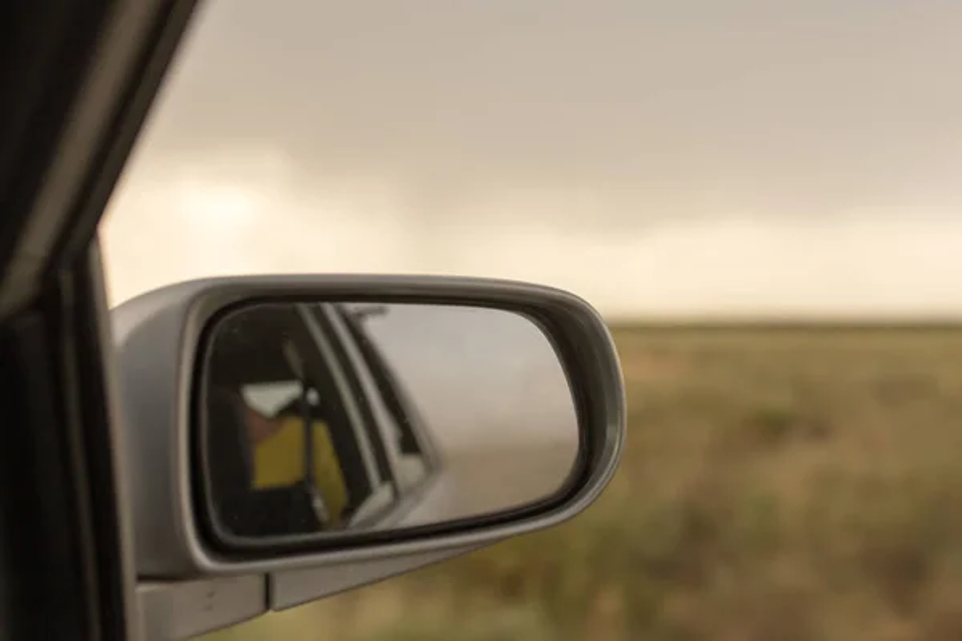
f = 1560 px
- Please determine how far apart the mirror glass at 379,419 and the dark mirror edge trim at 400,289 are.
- 8.9cm.
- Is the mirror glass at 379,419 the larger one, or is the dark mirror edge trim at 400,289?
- The dark mirror edge trim.
